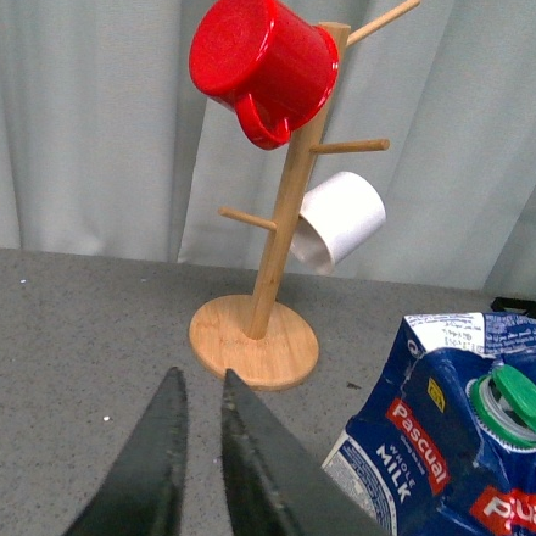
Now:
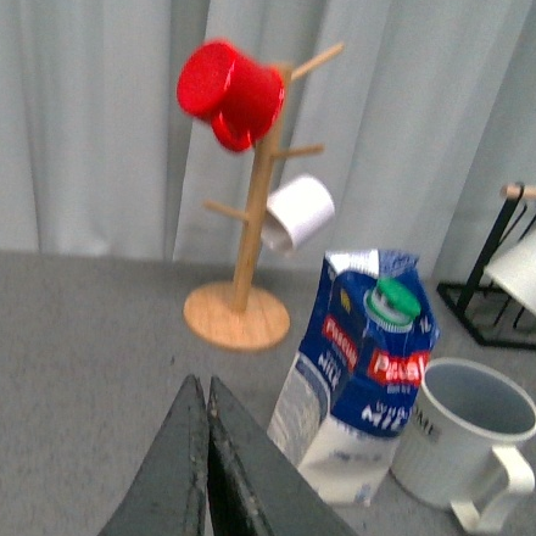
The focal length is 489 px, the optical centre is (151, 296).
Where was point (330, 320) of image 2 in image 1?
[401, 405]
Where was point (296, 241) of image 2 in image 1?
[335, 255]
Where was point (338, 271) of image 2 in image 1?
[427, 347]
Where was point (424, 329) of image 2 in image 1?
out of view
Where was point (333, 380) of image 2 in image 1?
[400, 486]
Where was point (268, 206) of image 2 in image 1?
[302, 210]
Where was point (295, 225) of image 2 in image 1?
[335, 236]
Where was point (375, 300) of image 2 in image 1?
[487, 401]
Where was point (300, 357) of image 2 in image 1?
[348, 439]
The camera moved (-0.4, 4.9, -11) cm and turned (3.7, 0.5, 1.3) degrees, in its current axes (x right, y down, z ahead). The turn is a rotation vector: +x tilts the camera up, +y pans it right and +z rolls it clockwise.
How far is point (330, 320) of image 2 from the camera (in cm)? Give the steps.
In image 1: (401, 405)
Lens distortion: small
Corrected for the turn = (401, 405) rotated by (-3.7, -0.5, -1.3) degrees = (402, 432)
Disparity in y = 432 − 320 = 112 px
Pixels from centre = 432 − 296 = 136 px
Depth = (focal length × move down − pixels from centre × move ahead) / disparity = (489 × 4.9 − 136 × (-11)) / 112 = (2396.1 − (-1496)) / 112 = 3892.1 / 112 = 34.8 cm
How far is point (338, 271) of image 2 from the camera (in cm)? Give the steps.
In image 1: (427, 347)
Lens distortion: small
Corrected for the turn = (427, 347) rotated by (-3.7, -0.5, -1.3) degrees = (425, 373)
Disparity in y = 373 − 271 = 102 px
Pixels from centre = 373 − 296 = 77 px
Depth = (focal length × move down − pixels from centre × move ahead) / disparity = (489 × 4.9 − 77 × (-11)) / 102 = (2396.1 − (-847)) / 102 = 3243.1 / 102 = 31.8 cm
